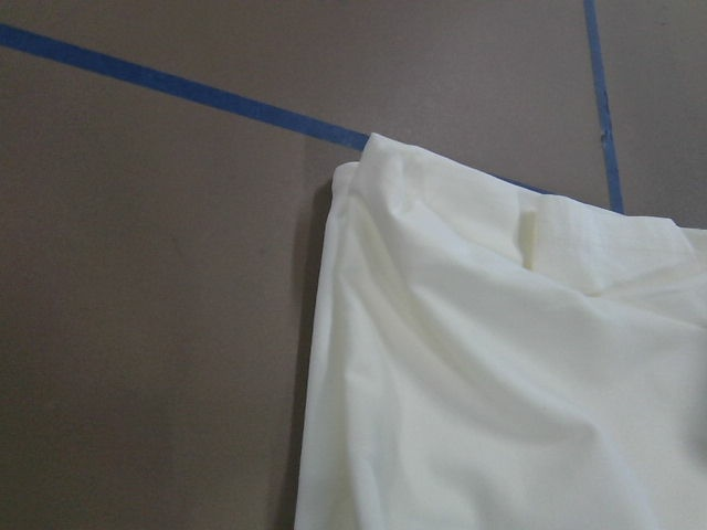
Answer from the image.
The distance between the camera and the spot at x=401, y=104 comes out to 0.262 metres.
The distance between the camera and the spot at x=445, y=130 comes out to 0.267 metres.
The distance between the camera and the spot at x=262, y=407 comes out to 0.191 metres.
The distance between the camera and the spot at x=392, y=483 comes out to 0.190 metres.
The distance between the camera and the spot at x=212, y=85 comes out to 0.226 metres.
The distance between the camera and the spot at x=200, y=190 comes out to 0.209 metres.
